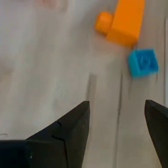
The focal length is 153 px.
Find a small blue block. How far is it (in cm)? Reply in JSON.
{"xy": [142, 61], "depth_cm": 20.0}
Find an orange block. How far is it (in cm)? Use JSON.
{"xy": [123, 19], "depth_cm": 19.5}
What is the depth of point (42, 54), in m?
0.187
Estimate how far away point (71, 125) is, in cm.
6.8
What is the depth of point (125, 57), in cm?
21.9
